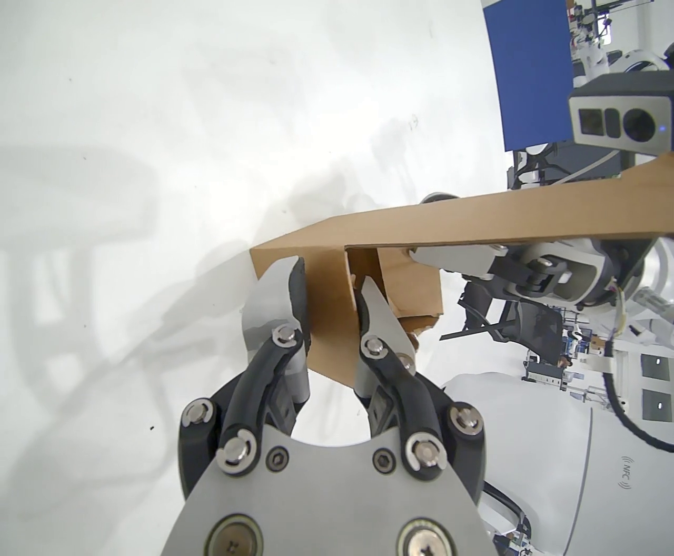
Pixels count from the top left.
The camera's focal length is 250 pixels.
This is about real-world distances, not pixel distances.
What distance is there between point 100,171 and point 440,364? Roughly is fine.
97 in
Check: point 314,217 nearer than 15 in to camera? (yes/no)
yes
Let me know the depth of point 260,209. Roughly is fine.
6 in
How far back from the lens is point 261,25? Roughly is fine.
6 in
Tell me how far into the scene point 440,364 sits, measured from the camera. Roughly is fine.
86 in
Need depth of point 495,179 from the camera. Roughly is fine.
21 in
